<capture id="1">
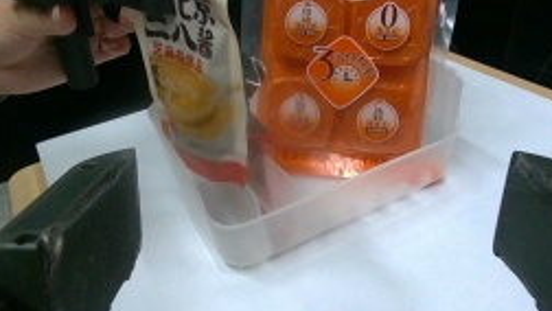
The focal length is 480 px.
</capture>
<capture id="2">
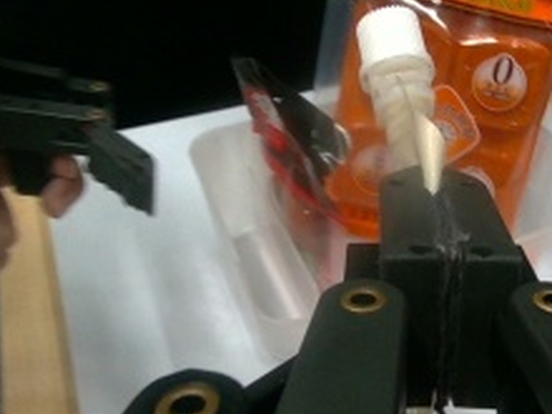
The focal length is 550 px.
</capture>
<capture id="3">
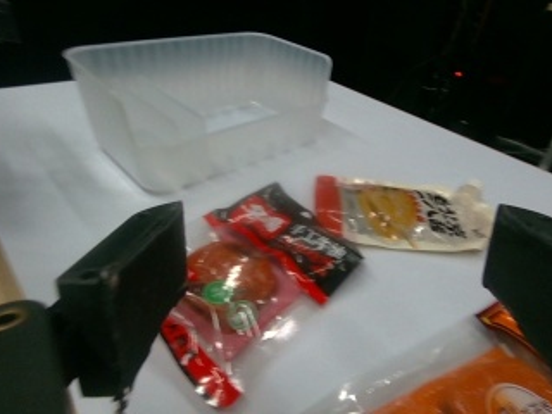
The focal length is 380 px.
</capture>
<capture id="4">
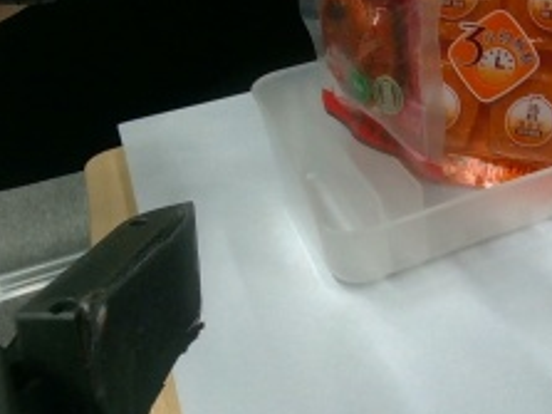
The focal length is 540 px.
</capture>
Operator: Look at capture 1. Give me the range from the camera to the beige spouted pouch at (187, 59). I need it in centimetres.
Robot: 28 cm
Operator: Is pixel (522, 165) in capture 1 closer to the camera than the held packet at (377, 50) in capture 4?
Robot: yes
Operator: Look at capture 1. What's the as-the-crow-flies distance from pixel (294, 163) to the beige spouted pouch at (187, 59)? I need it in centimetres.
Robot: 19 cm
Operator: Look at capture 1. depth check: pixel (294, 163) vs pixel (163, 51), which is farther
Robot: pixel (294, 163)
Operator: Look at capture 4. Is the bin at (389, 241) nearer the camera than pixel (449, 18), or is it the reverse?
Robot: the bin at (389, 241)
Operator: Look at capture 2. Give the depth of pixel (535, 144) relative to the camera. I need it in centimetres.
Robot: 36 cm
